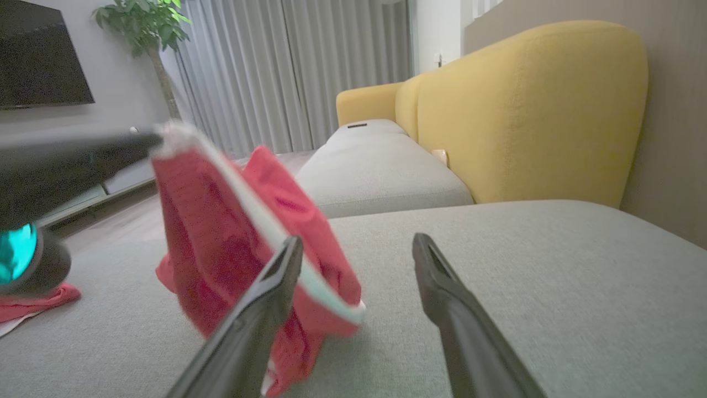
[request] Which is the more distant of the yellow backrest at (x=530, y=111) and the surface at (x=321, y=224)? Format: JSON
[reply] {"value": "yellow backrest at (x=530, y=111)"}
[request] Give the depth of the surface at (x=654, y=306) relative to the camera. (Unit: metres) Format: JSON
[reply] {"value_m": 0.231}
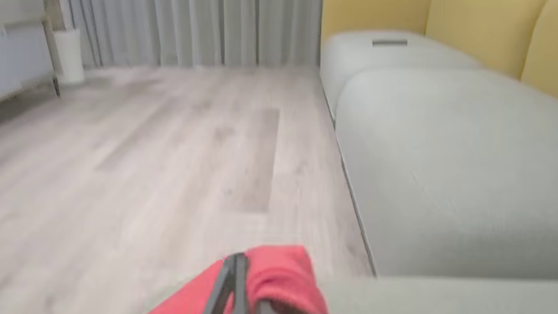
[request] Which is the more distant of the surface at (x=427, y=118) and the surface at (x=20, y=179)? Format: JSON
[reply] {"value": "surface at (x=20, y=179)"}
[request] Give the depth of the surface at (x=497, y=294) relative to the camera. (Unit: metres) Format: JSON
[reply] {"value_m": 0.407}
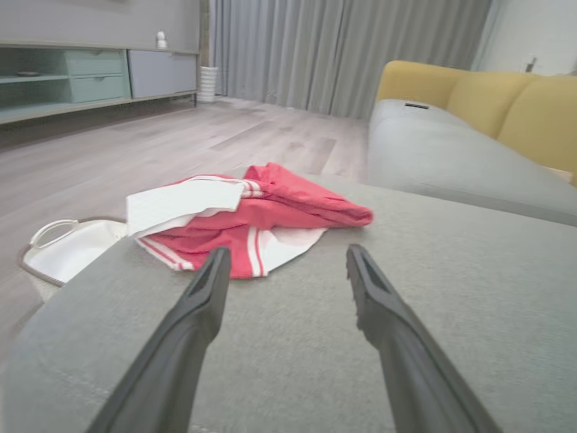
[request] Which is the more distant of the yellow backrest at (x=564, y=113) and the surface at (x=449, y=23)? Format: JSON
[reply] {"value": "surface at (x=449, y=23)"}
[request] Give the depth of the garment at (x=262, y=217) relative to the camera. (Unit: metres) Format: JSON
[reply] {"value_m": 0.320}
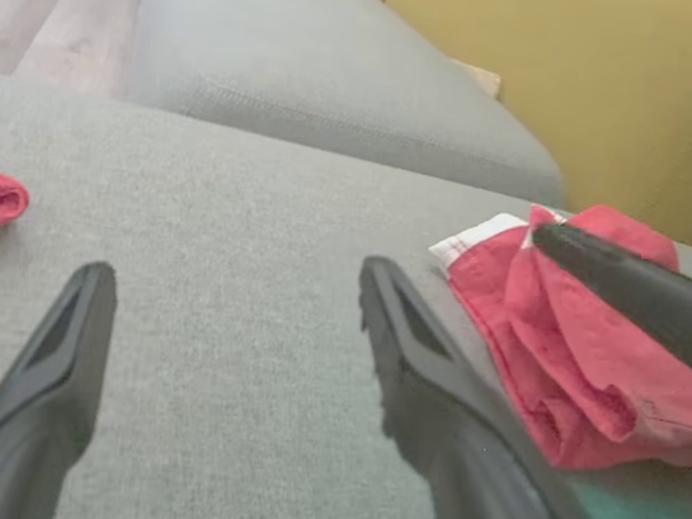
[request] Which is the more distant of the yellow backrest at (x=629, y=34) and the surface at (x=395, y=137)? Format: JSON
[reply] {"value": "yellow backrest at (x=629, y=34)"}
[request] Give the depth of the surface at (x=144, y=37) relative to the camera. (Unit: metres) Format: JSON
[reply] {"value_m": 1.040}
